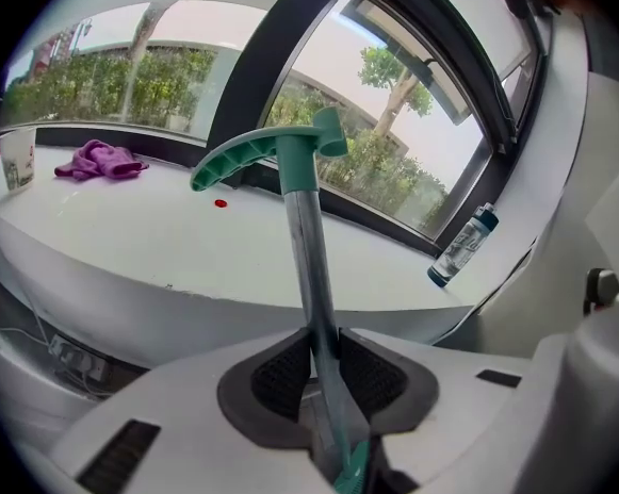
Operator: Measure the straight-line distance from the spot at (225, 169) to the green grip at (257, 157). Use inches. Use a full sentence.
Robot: The Euclidean distance from the spot at (225, 169) to the green grip at (257, 157) measures 1.1 in.
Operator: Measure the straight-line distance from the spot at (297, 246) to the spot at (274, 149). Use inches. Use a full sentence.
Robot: The Euclidean distance from the spot at (297, 246) to the spot at (274, 149) measures 2.5 in.
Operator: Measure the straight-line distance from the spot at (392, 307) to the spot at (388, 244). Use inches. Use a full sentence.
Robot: The Euclidean distance from the spot at (392, 307) to the spot at (388, 244) measures 10.9 in.
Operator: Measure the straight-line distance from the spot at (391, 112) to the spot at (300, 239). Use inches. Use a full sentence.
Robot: The Euclidean distance from the spot at (391, 112) to the spot at (300, 239) measures 21.3 in.
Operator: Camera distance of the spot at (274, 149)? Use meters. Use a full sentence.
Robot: The distance from the camera to the spot at (274, 149) is 0.094 m.
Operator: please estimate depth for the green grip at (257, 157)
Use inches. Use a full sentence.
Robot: The green grip at (257, 157) lies at roughly 3.8 in from the camera.
